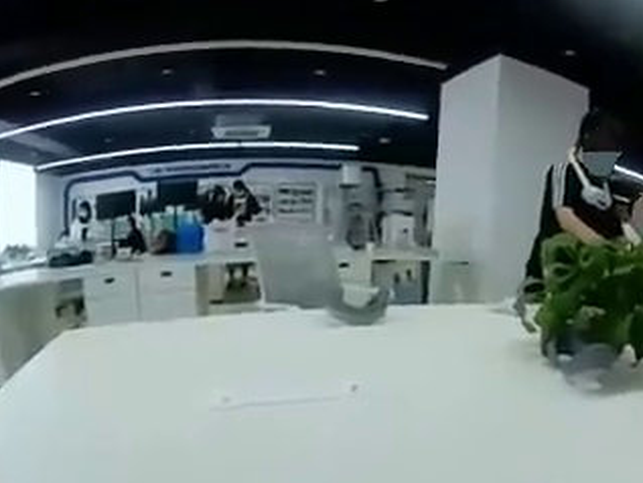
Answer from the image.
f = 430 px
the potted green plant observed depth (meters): 0.7
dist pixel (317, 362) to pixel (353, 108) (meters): 4.4
